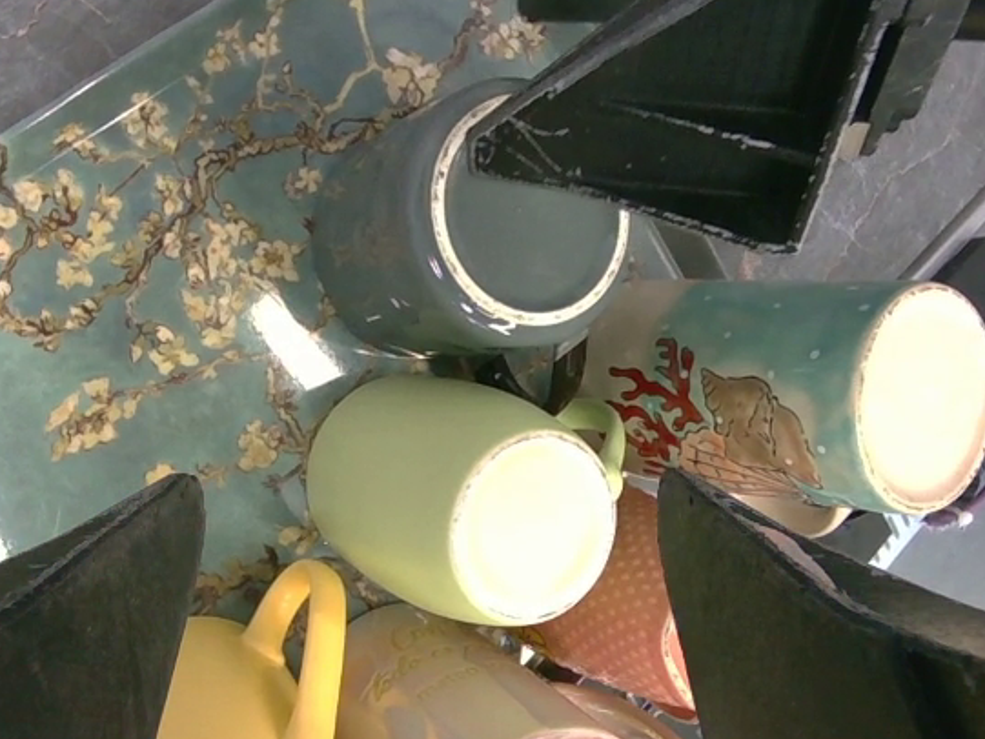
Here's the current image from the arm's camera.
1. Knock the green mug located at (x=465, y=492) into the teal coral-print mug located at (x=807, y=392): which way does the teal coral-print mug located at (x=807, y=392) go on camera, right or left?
right
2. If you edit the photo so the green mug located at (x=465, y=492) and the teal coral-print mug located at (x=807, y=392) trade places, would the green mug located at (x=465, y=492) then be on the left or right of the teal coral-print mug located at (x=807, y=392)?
right
